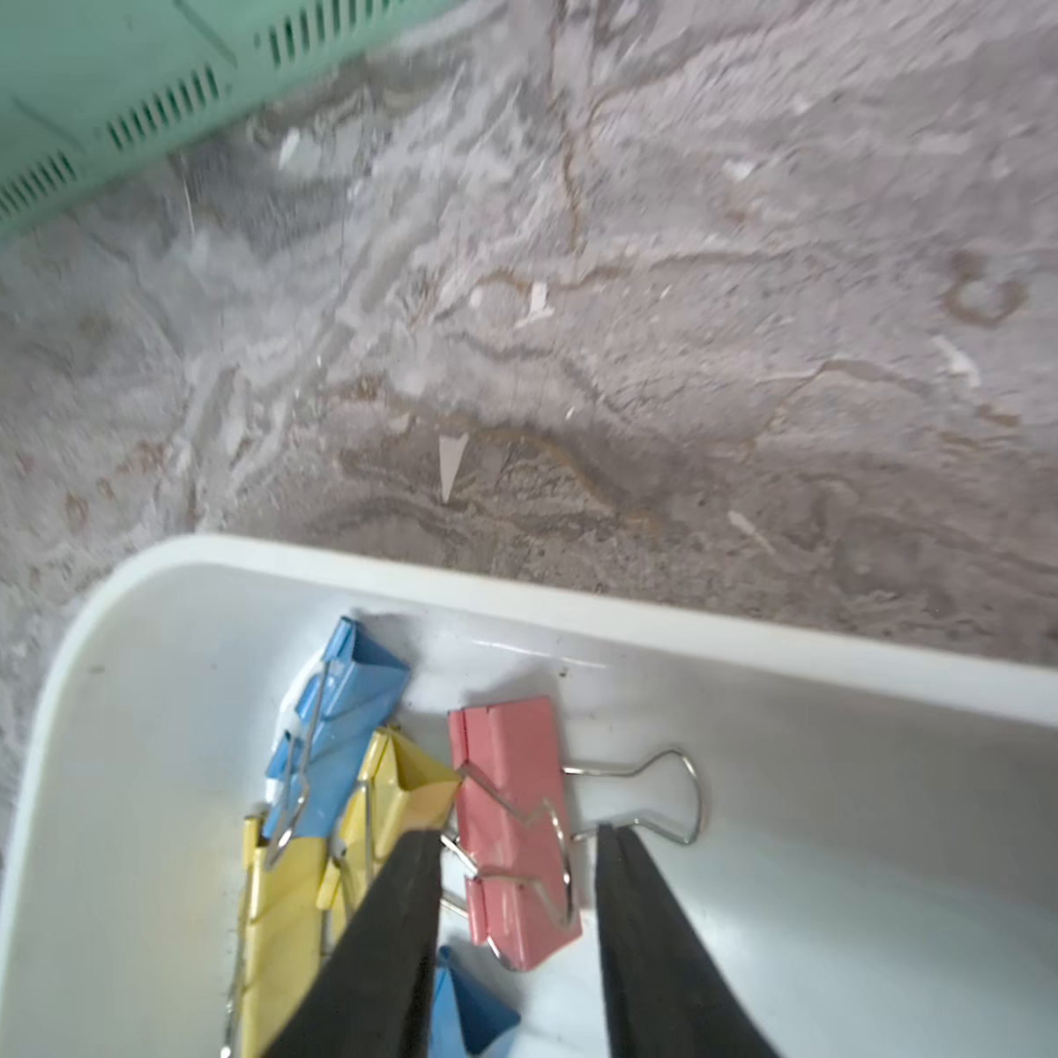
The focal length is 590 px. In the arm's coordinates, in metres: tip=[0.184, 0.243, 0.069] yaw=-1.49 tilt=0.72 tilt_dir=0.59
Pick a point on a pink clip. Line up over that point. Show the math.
Pink clip: pixel (505, 760)
Spot straight below the gripper: (617, 775)
Gap right in the picture: about -0.023 m
Gap up in the picture: about 0.004 m
Picture right, in the arm's axes = (cos(yaw), sin(yaw)) = (cos(-1.49), sin(-1.49)) = (0.081, -0.997)
Picture up, in the arm's axes = (-sin(yaw), cos(yaw)) = (0.997, 0.081)
Move = gap right * picture right + gap up * picture up = -0.023 * (0.081, -0.997) + 0.004 * (0.997, 0.081) = (0.002, 0.023) m
Goal = tip + move = (0.184, 0.243) + (0.002, 0.023) = (0.186, 0.266) m
Length of the move = sqrt(0.002^2 + 0.023^2) = 0.023 m
Already lined up (within 0.02 m)? 0.023 >= 0.02, so no
